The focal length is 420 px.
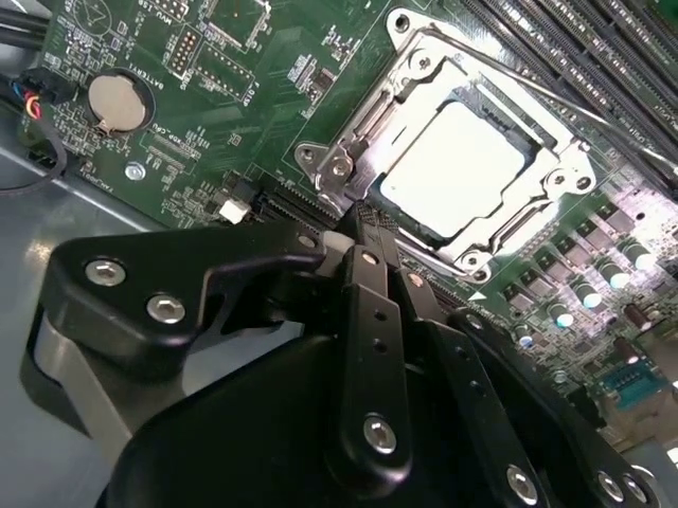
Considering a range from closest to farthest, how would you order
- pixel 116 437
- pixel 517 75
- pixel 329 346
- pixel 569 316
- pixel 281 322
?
pixel 116 437 → pixel 329 346 → pixel 281 322 → pixel 517 75 → pixel 569 316

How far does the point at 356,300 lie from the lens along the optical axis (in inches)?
3.69

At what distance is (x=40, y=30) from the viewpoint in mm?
151

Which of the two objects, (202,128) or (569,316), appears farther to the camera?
(569,316)

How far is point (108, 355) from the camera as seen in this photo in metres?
0.067

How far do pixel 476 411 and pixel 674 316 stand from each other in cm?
18.3

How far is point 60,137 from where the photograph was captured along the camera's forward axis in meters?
0.161

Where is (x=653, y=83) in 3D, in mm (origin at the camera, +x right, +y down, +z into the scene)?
(108, -58, 142)

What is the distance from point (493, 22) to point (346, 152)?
2.50 inches

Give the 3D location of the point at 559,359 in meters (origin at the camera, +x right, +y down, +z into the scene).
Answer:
(0.116, 0.056, 0.216)

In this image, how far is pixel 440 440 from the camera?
0.075 metres

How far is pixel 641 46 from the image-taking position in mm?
137

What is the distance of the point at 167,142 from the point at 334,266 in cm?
9.1

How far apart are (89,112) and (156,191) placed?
0.121ft

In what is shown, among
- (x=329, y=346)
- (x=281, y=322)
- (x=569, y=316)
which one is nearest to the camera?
(x=329, y=346)

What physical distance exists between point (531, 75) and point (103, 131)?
153mm

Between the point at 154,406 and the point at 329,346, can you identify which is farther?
the point at 329,346

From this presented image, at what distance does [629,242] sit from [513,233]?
0.176 feet

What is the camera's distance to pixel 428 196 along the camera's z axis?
0.529 feet

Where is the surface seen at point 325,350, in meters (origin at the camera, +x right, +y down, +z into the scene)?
(-0.002, 0.020, 0.084)

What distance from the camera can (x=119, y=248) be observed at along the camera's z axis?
0.077 metres

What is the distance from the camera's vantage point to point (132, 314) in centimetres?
6.6
